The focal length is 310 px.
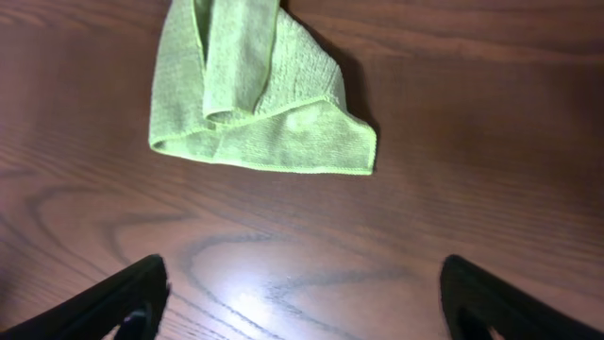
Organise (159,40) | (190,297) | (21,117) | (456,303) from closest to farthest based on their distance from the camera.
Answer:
1. (456,303)
2. (190,297)
3. (159,40)
4. (21,117)

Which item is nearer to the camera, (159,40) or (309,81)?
(309,81)

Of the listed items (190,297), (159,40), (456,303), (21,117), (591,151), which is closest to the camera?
(456,303)

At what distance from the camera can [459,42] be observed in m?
0.255

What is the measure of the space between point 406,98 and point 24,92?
453 mm

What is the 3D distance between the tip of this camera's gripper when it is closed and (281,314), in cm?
18.4

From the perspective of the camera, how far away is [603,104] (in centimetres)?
22.2

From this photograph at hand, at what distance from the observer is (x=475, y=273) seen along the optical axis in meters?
0.081

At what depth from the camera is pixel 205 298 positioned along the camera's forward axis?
0.276 m

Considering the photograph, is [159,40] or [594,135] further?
[159,40]

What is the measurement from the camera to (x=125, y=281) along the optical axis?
7.7cm

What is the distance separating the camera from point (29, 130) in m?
0.366

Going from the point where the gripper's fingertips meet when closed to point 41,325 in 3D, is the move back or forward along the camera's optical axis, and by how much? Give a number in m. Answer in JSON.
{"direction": "back", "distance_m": 0.036}

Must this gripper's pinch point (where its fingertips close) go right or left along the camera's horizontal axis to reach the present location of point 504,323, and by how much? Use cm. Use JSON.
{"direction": "right", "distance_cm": 4.3}

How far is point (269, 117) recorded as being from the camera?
27.3cm

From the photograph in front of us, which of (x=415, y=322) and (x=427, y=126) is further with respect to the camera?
(x=427, y=126)

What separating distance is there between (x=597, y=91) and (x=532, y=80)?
0.042m

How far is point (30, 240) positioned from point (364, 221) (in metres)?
0.366

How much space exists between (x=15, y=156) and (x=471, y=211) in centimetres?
49.4

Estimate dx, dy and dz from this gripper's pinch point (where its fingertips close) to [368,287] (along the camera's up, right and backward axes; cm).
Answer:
(-5.9, 5.5, -14.7)

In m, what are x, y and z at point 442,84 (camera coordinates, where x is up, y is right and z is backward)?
(0.070, 0.119, -0.253)

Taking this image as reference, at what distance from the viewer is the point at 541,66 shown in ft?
0.774

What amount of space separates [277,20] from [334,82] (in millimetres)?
103

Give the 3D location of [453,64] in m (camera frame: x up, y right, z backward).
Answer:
(0.087, 0.128, -0.253)

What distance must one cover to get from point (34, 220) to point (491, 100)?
1.561 ft

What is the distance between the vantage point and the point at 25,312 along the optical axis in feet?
1.065

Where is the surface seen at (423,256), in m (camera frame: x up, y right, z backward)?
(-0.068, 0.096, -0.236)
